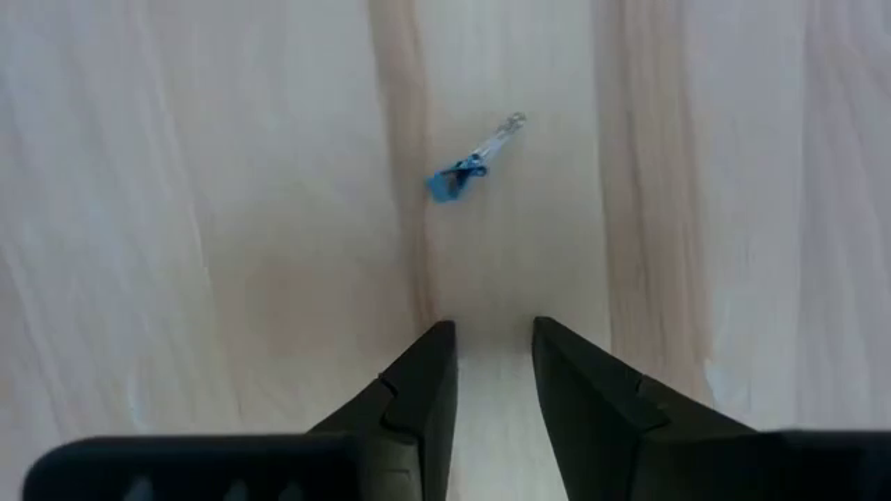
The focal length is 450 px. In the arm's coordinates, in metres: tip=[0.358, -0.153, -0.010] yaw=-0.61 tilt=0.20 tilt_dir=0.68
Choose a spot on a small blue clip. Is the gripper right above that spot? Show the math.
Small blue clip: at (460, 174)
Where the gripper would land: (490, 333)
Gap right in the picture ≈ -0.008 m
Gap up in the picture ≈ 0.037 m
Picture right, in the arm's axes = (cos(yaw), sin(yaw)) = (cos(-0.61), sin(-0.61)) = (0.820, -0.573)
Picture up, in the arm's axes = (-sin(yaw), cos(yaw)) = (0.573, 0.820)
Move = gap right × picture right + gap up × picture up = -0.008 × (0.820, -0.573) + 0.037 × (0.573, 0.820) = (0.015, 0.035) m
Goal = tip + move = (0.358, -0.153) + (0.015, 0.035) = (0.373, -0.118) m
Length of the move = √(0.015² + 0.035²) = 0.038 m
Lined up (within 0.02 m)? 0.038 ≥ 0.02, so no
